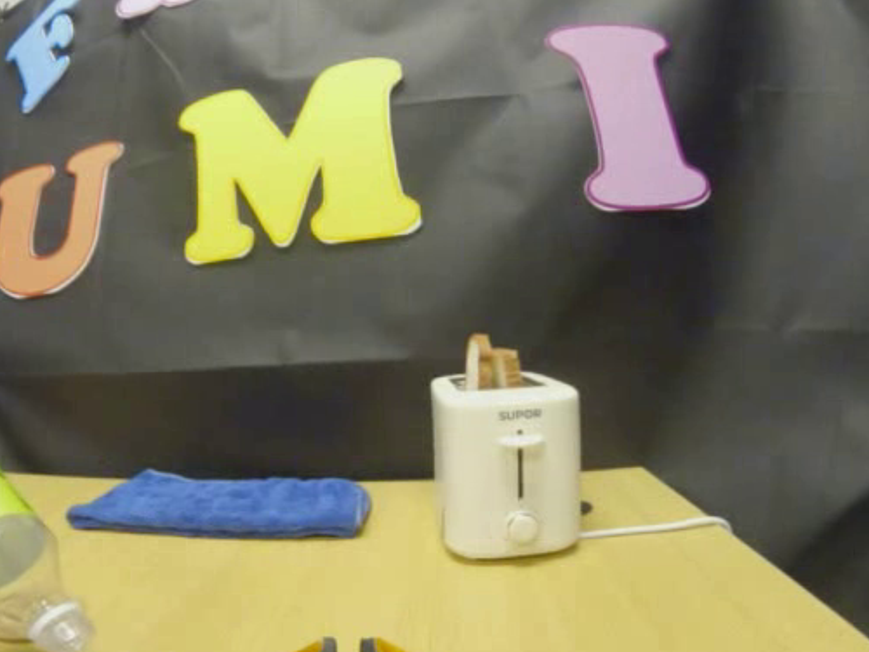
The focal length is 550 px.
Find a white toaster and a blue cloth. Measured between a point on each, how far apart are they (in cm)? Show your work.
White toaster: pixel (503, 432), depth ~ 43.5 cm
Blue cloth: pixel (155, 505), depth ~ 60.1 cm
Gap across the image ~ 36.8 cm
Depth gap = 60.1 - 43.5 = 16.6 cm
Total distance = sqrt(gap across the image**2 + depth gap**2) = sqrt(36.8**2 + 16.6**2) = 40.4 cm
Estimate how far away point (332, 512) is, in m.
0.56
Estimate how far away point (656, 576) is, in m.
0.38
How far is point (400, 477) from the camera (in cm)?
70.6
